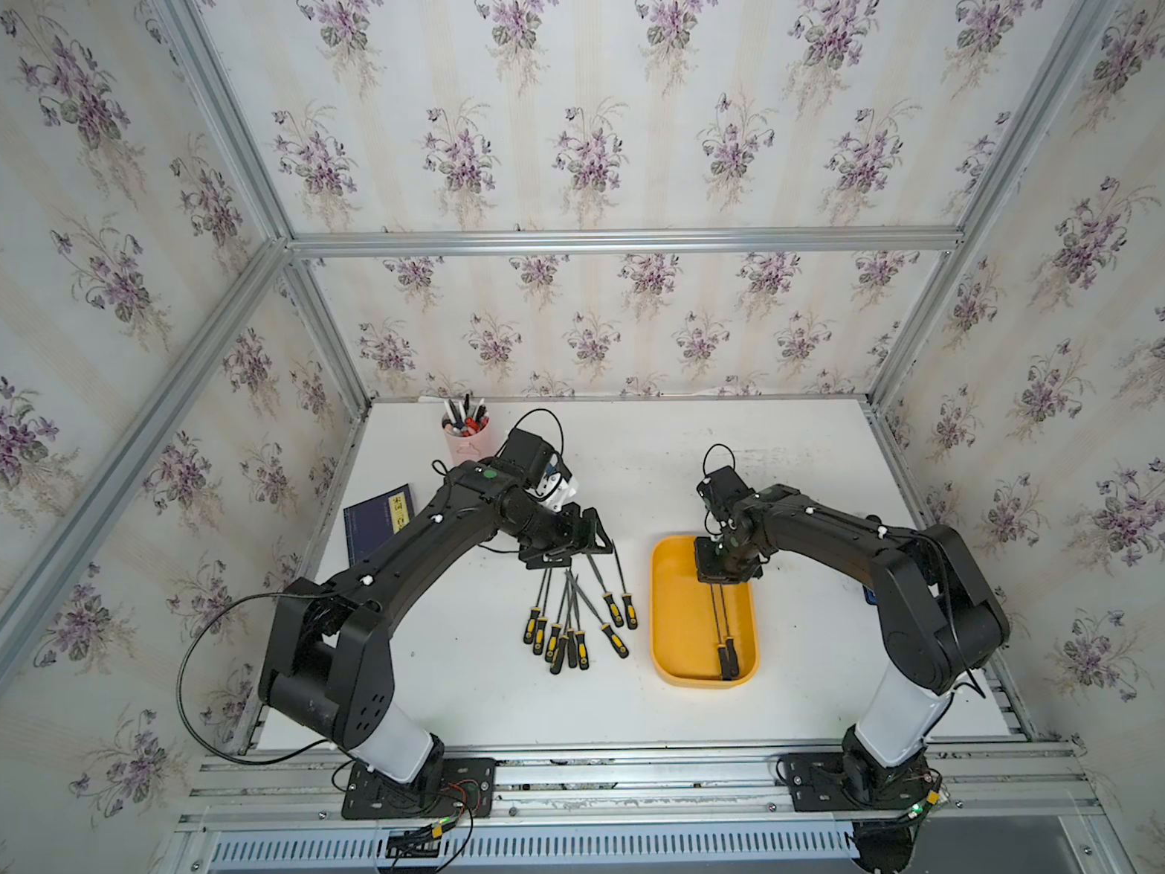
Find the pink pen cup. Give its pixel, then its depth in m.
(462, 450), 1.038 m
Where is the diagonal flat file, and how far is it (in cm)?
(617, 643), 87.2 cm
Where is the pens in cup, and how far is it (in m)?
(459, 419), 1.063 m
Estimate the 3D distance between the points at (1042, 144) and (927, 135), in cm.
16.5
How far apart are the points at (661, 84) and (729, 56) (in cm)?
10.3
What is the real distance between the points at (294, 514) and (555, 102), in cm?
84.3
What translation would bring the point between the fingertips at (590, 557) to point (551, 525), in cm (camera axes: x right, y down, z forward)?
-5.1, -6.0, -8.7
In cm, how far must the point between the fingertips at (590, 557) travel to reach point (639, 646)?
18.0
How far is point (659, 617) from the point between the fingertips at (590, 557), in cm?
18.2
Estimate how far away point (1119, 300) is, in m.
0.72
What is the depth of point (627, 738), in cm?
79.0
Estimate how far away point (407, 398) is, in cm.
124.9
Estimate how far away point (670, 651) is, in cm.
86.1
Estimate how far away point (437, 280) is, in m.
1.04
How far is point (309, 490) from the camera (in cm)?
107.4
